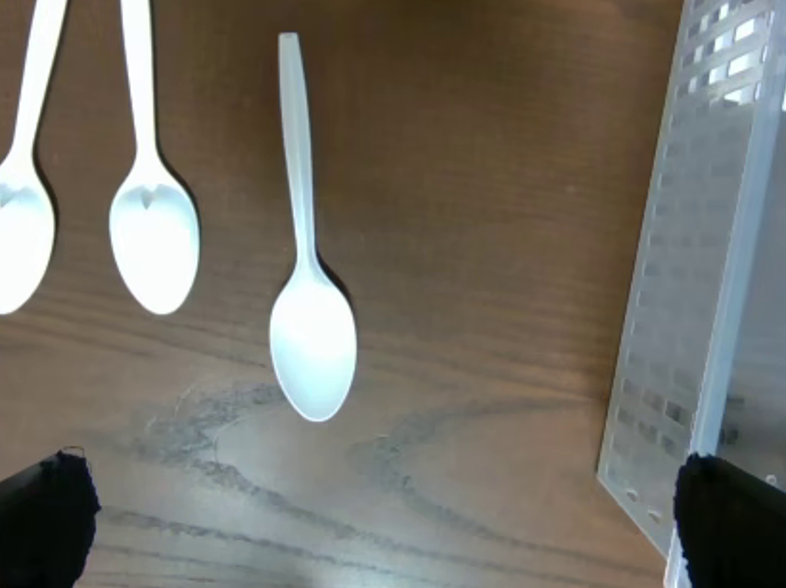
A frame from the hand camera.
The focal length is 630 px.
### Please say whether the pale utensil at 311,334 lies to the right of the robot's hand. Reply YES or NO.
NO

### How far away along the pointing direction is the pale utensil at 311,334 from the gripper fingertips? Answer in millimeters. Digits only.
167

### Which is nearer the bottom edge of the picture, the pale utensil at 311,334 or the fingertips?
the fingertips

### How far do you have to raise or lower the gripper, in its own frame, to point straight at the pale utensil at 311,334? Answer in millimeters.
down: 77

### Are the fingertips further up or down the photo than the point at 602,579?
up

